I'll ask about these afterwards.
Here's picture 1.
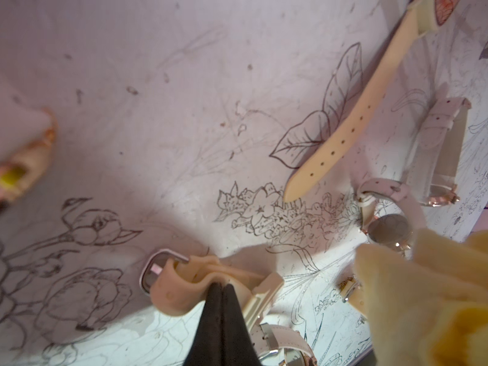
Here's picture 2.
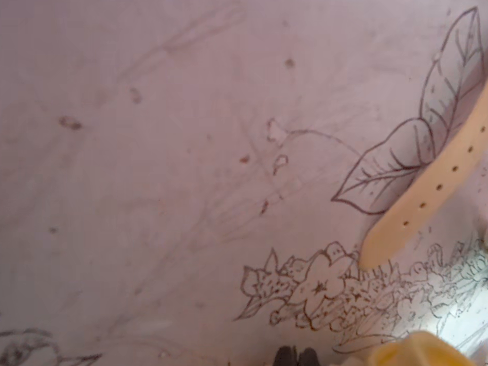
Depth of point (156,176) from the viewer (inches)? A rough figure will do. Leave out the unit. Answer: 3
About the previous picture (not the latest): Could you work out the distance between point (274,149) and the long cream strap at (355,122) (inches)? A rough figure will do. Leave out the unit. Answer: 2
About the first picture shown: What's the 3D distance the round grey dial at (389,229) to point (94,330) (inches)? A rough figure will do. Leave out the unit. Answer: 7
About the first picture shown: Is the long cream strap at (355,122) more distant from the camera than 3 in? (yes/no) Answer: yes
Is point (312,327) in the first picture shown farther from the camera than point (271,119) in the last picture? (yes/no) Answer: yes
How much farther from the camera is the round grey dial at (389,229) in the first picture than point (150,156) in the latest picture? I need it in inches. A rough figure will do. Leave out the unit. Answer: 4
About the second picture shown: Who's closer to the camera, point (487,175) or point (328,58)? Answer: point (328,58)
